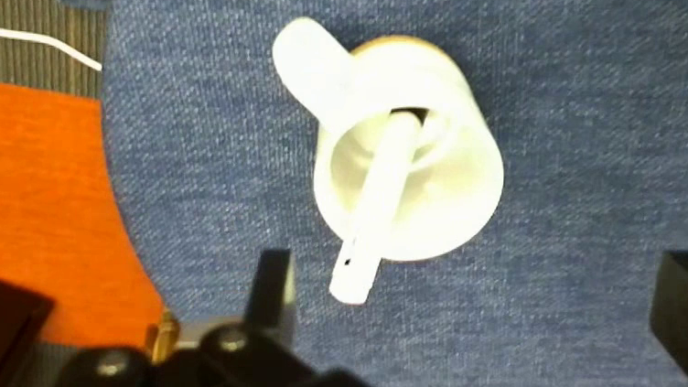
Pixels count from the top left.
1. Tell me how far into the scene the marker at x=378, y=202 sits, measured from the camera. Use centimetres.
about 32.4 centimetres
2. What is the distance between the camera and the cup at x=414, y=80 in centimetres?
about 31.7 centimetres
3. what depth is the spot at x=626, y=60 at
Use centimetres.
about 40.3 centimetres
